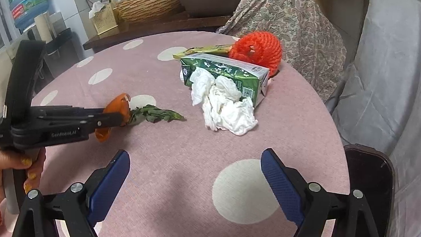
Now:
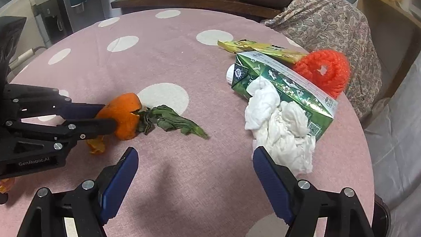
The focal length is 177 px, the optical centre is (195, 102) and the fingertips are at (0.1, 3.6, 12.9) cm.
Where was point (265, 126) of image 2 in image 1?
[207, 99]
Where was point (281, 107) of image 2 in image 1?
[215, 83]
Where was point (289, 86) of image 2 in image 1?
[220, 68]
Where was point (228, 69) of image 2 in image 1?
[180, 72]
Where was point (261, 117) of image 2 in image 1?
[200, 93]
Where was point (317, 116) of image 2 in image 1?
[246, 81]
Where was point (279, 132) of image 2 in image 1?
[219, 101]
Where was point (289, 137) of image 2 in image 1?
[229, 103]
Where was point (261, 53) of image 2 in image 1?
[202, 52]
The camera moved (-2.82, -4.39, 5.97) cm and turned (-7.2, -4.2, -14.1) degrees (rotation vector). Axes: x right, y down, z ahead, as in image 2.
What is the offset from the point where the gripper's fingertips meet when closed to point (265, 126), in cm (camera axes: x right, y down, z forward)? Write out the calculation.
In image 1: (207, 99)
Lens distortion: small
Corrected for the turn = (207, 99) rotated by (7.2, 4.2, 14.1) degrees = (223, 81)
Disparity in y = 81 − 126 = -45 px
Pixels from centre = 81 − 102 = -21 px
Depth = (focal length × move down − pixels from centre × move ahead) ÷ disparity = (177 × (-4.39) − (-21) × 5.97) ÷ (-45) = (-777.03 − (-125.37)) ÷ (-45) = -651.66 ÷ (-45) = 14.5 cm
Right of the camera ≈ 6.1 cm
Down from the camera ≈ 2.1 cm
From the fingertips = (right, down, depth) − fingertips = (6.1, 2.1, 14.5) − (0.1, 3.6, 12.9) = (6.0, -1.5, 1.6) cm
Between the fingers? no
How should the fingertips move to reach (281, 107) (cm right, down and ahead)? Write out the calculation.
In image 1: (215, 83)
Lens distortion: too large to triangulate
Depth ≈ 13.6 cm
Right of the camera ≈ 7.2 cm
Down from the camera ≈ 0.5 cm
From the fingertips = (right, down, depth) − fingertips = (7.2, 0.5, 13.6) − (0.1, 3.6, 12.9) = (7.1, -3.1, 0.7) cm
Between the fingers? no
